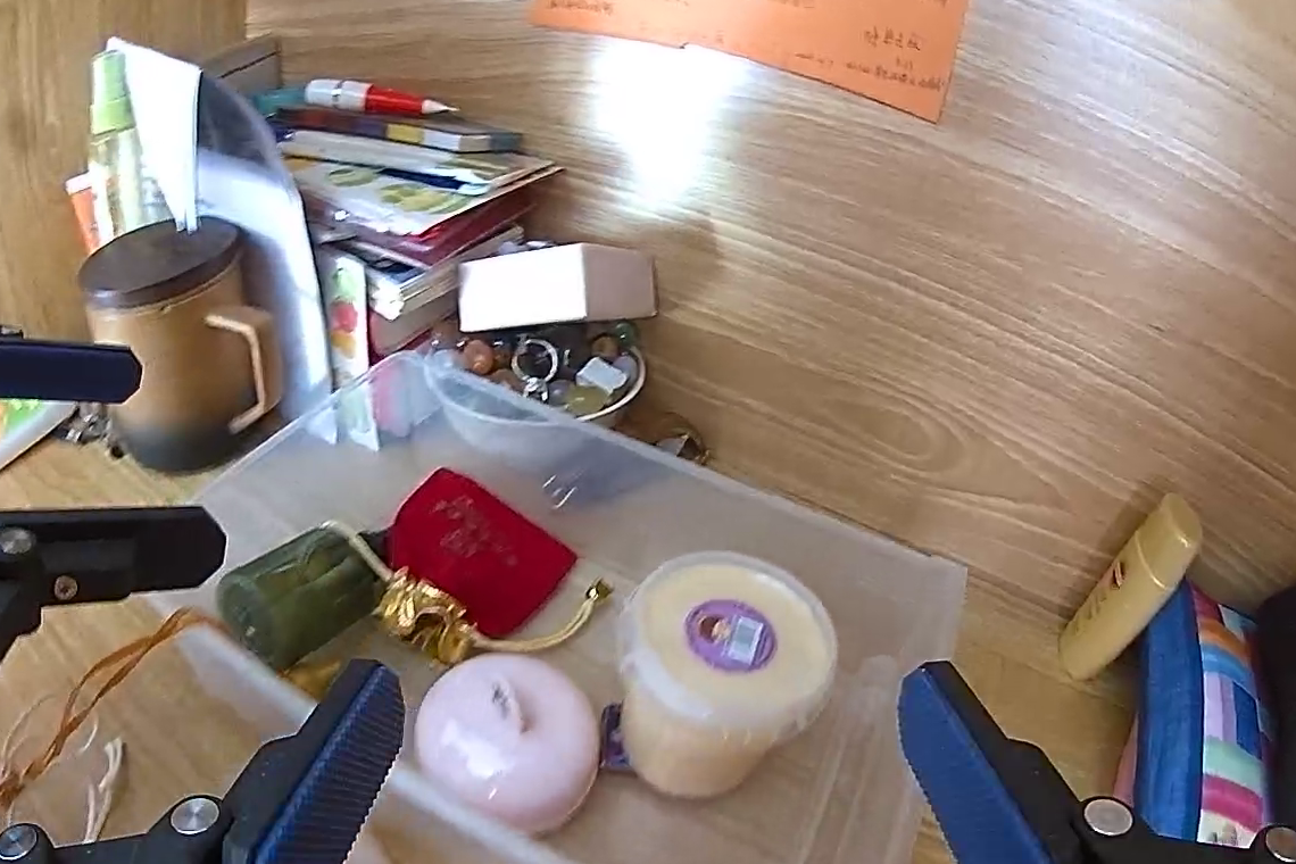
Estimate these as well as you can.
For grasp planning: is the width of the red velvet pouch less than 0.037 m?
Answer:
no
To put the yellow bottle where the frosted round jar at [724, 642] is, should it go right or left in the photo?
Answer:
left
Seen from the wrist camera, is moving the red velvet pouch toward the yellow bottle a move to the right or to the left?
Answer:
right
